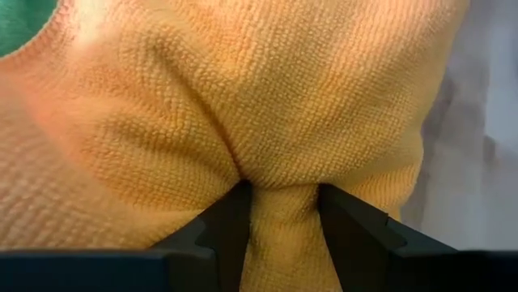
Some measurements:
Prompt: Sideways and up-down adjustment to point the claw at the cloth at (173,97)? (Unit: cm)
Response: 3.8 cm left, 4.2 cm up

